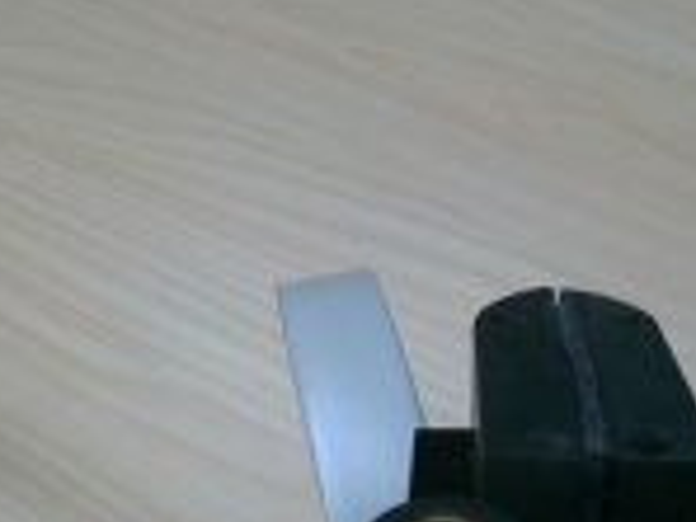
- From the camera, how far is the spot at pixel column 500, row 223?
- Roughly 35.9 centimetres
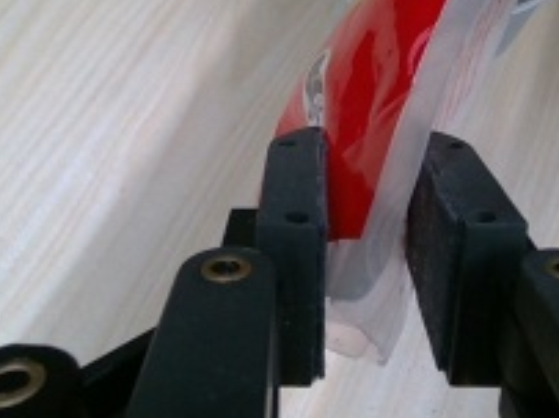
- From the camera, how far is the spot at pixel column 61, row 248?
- Roughly 27.8 centimetres
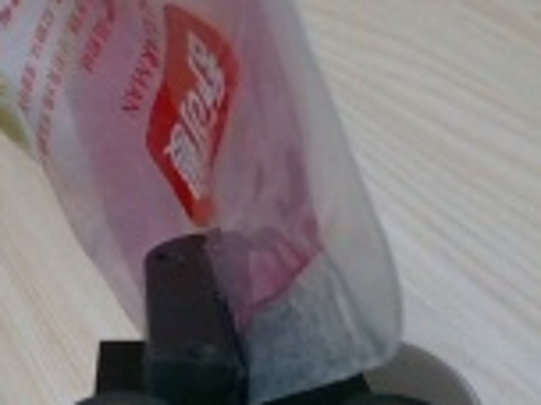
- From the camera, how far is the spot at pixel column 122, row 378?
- Roughly 9.1 centimetres
